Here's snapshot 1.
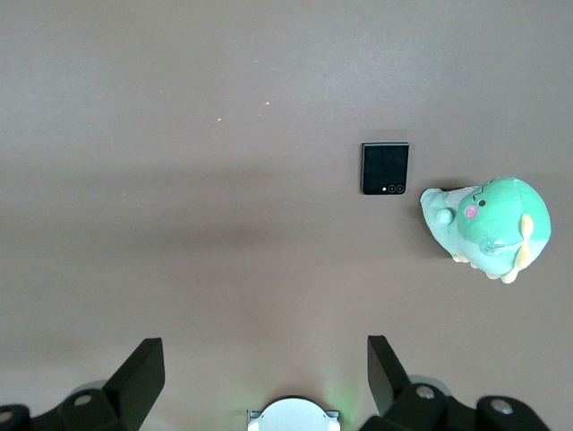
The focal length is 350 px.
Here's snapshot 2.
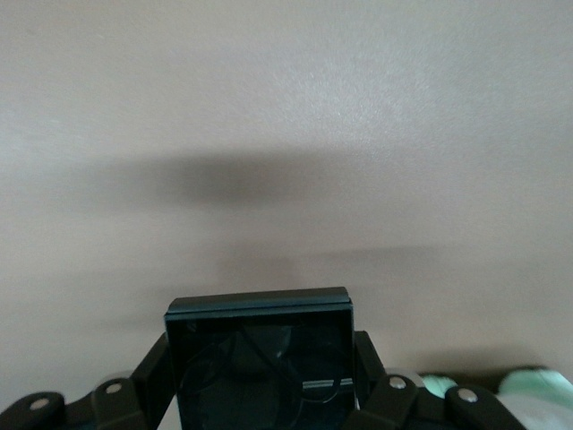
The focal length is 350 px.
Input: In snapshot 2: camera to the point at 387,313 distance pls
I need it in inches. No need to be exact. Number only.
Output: 9
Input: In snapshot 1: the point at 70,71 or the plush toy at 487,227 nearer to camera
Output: plush toy at 487,227
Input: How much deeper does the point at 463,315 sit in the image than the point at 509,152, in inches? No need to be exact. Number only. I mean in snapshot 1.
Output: 3
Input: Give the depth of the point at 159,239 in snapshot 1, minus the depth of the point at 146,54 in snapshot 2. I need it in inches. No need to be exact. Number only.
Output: 17
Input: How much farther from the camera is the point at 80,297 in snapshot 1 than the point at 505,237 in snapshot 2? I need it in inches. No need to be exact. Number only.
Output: 17
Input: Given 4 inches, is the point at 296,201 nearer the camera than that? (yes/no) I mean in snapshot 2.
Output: no
